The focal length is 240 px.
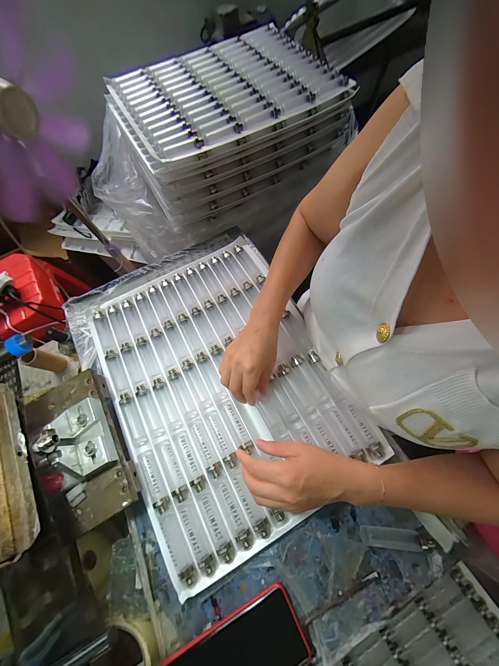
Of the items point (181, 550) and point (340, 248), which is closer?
point (340, 248)

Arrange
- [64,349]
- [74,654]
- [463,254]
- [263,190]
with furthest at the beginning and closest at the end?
[263,190]
[64,349]
[74,654]
[463,254]

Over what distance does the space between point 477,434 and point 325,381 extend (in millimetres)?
201

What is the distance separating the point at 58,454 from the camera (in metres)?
0.283

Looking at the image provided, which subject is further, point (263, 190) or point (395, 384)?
point (263, 190)

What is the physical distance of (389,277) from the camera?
22.4cm

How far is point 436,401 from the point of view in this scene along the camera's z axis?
213 millimetres

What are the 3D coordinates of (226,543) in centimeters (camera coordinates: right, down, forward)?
(-2.9, 26.8, 31.2)

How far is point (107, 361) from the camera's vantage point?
417 millimetres

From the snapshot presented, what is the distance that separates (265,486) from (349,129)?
2.640 ft

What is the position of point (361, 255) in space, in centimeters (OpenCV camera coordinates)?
(11.0, -7.6, 24.1)

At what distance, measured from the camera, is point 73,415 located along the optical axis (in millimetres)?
325

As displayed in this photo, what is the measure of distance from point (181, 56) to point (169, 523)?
3.077 feet

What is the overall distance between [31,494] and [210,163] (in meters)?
0.560

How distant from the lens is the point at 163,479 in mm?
348

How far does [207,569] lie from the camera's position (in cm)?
30.3

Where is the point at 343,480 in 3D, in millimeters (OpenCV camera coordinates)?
(104, 163, 270)

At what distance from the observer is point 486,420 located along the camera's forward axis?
0.189 m

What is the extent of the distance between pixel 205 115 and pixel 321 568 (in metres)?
0.770

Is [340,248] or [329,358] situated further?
[329,358]

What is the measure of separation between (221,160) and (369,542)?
0.663 metres

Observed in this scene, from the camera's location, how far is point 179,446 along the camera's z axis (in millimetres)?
359

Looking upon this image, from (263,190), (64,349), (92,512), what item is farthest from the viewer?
(263,190)
